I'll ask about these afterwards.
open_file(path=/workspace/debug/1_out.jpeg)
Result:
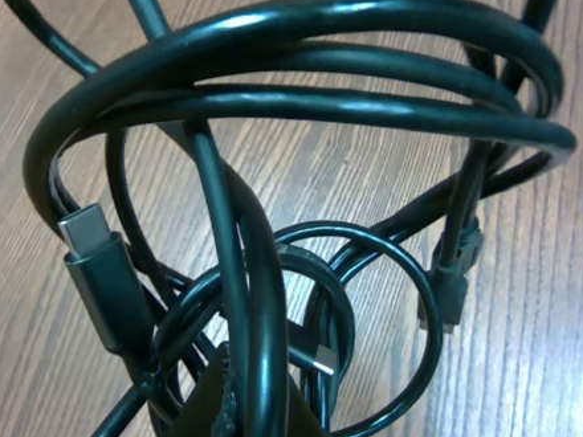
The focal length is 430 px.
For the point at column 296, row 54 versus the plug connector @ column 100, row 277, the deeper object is the plug connector @ column 100, row 277.
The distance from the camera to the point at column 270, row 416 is 63 mm.
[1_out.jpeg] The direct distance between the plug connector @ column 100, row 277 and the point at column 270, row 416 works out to 60 mm.
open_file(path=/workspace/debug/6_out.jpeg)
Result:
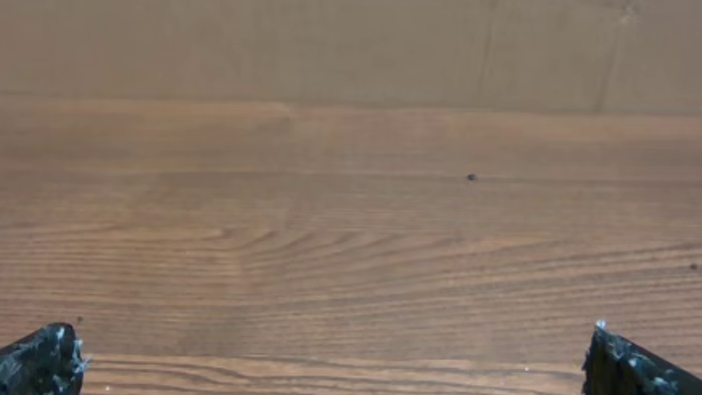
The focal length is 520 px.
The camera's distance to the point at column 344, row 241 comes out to 398 mm.
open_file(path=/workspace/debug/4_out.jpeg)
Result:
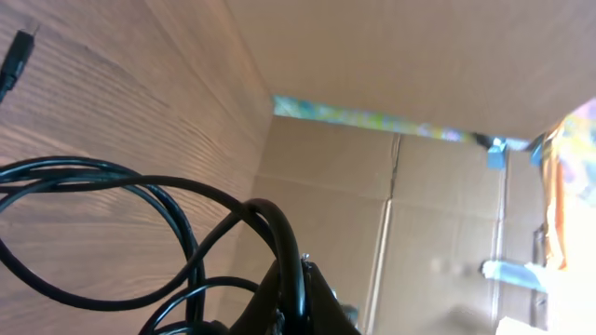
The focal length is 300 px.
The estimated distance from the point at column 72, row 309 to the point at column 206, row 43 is 468 mm.
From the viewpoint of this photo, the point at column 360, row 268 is 858 mm away.
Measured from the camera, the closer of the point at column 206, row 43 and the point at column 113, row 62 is the point at column 113, row 62.
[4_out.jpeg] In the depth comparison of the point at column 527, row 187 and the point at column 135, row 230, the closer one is the point at column 135, row 230.
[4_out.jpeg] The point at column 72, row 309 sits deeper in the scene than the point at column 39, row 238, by 59 mm.
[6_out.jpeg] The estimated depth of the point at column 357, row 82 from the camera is 609 mm.
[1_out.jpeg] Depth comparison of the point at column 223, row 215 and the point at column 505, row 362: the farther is the point at column 505, row 362.
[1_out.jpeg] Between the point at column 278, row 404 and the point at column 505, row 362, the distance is 261 mm.
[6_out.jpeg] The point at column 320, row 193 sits 453 mm from the camera.
